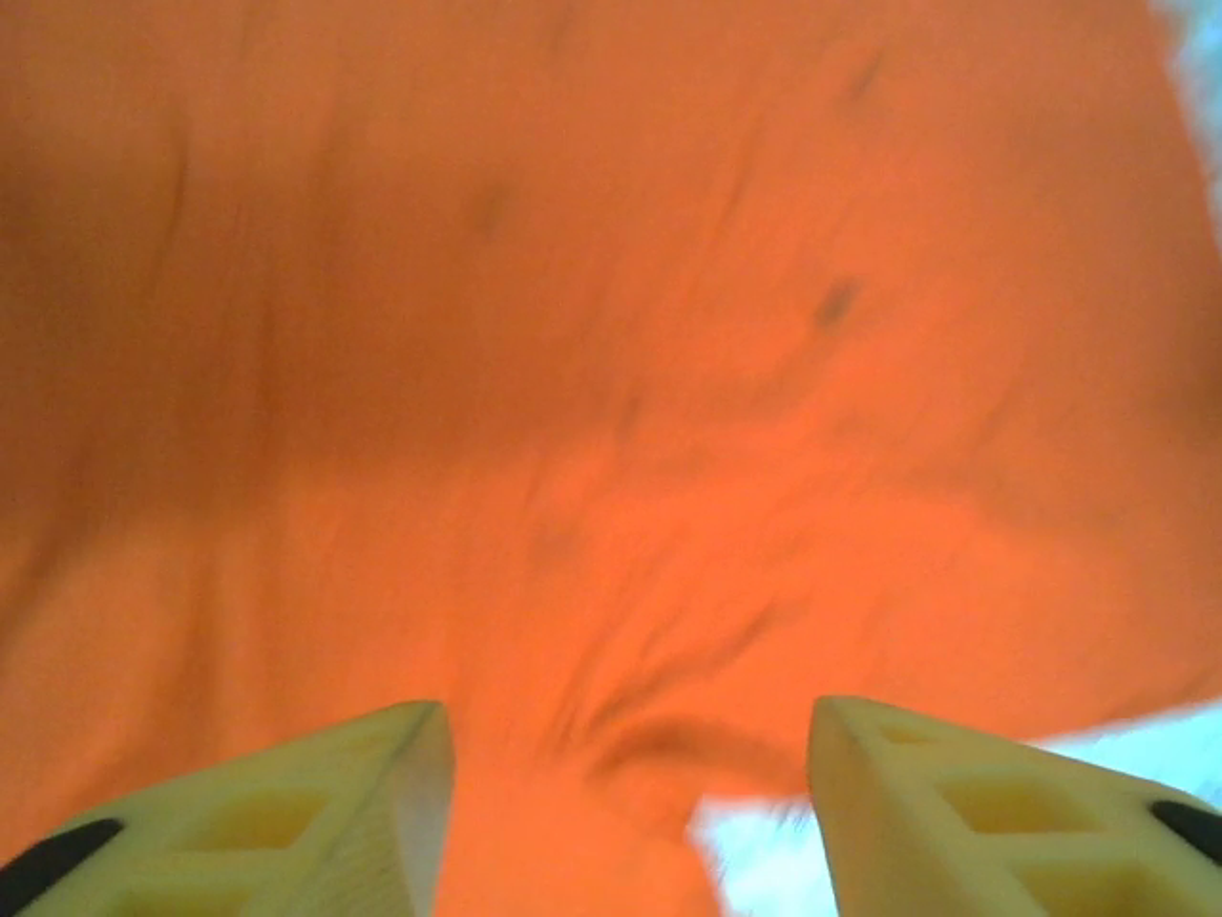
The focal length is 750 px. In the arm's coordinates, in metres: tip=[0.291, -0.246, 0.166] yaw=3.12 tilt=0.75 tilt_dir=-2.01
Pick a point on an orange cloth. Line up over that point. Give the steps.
Orange cloth: pixel (634, 377)
Going straight down, the gripper lands at: (456, 670)
Offset right in the picture ≈ 0.061 m
Offset up in the picture ≈ 0.101 m
Picture right, in the arm's axes = (cos(yaw), sin(yaw)) = (cos(3.12), sin(3.12)) = (-1.000, 0.022)
Picture up, in the arm's axes = (-sin(yaw), cos(yaw)) = (-0.022, -1.000)
Move = offset right × picture right + offset up × picture up = 0.061 × (-1.000, 0.022) + 0.101 × (-0.022, -1.000) = (-0.063, -0.100) m
New position = tip + move = (0.291, -0.246) + (-0.063, -0.100) = (0.228, -0.346) m
Length of the move = √((-0.063)² + (-0.100)²) = 0.118 m
Lined up before moving (within 0.02 m)? 0.118 ≥ 0.02, so no
